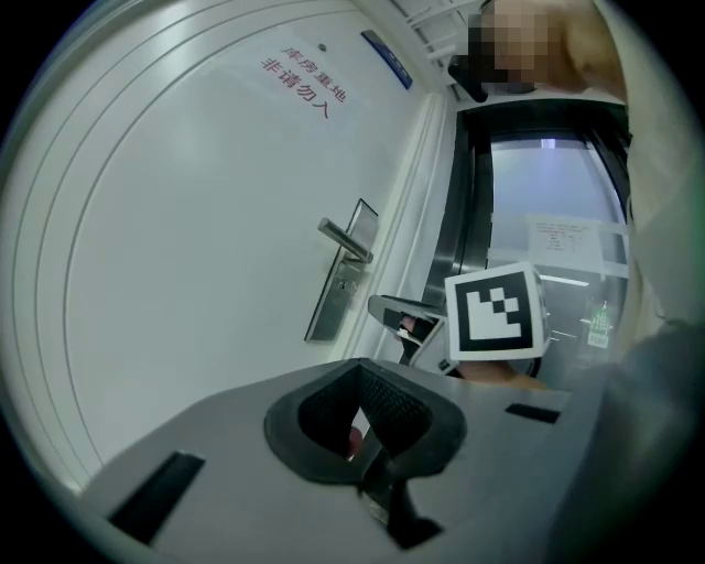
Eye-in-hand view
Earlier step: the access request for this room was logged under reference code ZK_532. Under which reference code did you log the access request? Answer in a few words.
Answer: ZK_532
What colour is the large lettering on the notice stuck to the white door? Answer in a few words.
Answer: Red.
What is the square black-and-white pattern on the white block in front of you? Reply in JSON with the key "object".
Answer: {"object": "fiducial marker"}
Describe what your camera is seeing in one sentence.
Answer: A fisheye view shows a white door with a metal lever handle and a Chinese notice, with a dark-framed glass panel and part of a person on the right.
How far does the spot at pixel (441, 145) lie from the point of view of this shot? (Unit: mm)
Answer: 565 mm
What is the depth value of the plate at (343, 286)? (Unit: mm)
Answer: 354 mm
